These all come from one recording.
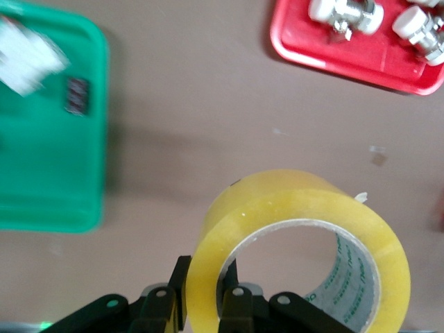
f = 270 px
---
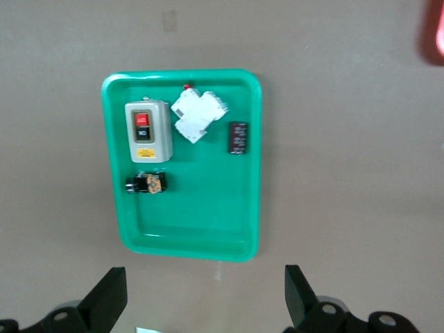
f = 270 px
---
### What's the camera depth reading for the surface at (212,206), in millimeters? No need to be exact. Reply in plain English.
I'd estimate 498 mm.

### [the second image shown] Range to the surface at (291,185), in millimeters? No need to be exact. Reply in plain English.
Its depth is about 462 mm.

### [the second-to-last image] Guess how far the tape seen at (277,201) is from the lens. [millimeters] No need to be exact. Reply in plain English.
Maybe 119 mm.

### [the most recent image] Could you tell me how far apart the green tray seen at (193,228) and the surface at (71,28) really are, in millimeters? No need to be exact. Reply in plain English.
It comes to 409 mm.

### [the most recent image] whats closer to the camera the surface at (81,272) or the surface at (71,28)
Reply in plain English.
Pretty sure it's the surface at (71,28).

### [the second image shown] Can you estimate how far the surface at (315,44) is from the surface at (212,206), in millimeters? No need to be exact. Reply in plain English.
About 315 mm.

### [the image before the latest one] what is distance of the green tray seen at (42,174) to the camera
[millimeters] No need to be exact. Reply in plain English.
Depth: 437 mm.

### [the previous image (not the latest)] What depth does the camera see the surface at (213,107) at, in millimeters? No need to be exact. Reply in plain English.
That's 448 mm.

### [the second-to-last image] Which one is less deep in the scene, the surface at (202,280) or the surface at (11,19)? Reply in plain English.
The surface at (202,280), by the look of it.

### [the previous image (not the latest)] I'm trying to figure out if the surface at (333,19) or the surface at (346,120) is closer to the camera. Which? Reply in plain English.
The surface at (333,19), it seems.

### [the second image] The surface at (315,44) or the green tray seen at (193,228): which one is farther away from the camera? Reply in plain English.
The green tray seen at (193,228) sits farther back.

